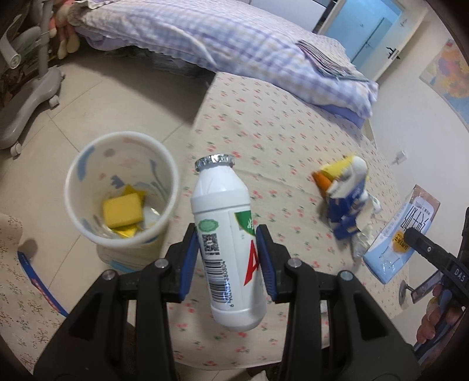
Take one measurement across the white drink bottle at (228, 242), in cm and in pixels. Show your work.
Actual span ≈ 3.3 cm
Endpoints: (200, 247), (255, 238)
Apparent span = √((255 − 200)² + (247 − 238)²) = 56 px
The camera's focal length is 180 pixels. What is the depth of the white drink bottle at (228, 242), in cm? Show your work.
Depth = focal length × actual span / apparent span = 180 × 3.3 / 56 = 10.6 cm
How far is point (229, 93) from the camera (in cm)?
37.1
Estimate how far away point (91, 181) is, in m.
0.265
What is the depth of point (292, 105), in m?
0.414
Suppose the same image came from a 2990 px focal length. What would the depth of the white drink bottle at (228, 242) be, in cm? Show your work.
Depth = focal length × actual span / apparent span = 2990 × 3.3 / 56 = 176.2 cm
